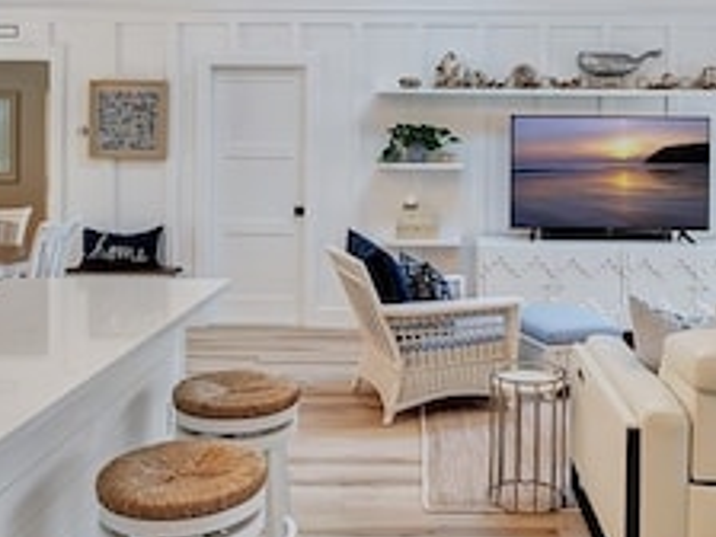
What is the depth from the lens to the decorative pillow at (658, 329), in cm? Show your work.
Edges: (653, 303), (653, 370)
Physical span across the view: about 24.3 cm
Span in the image = 370 - 303 = 67 px
Focal length: about 880 px
Distance from the camera = focal length * physical span / span in the image = 880 * 24.3 / 67 = 319.2 cm
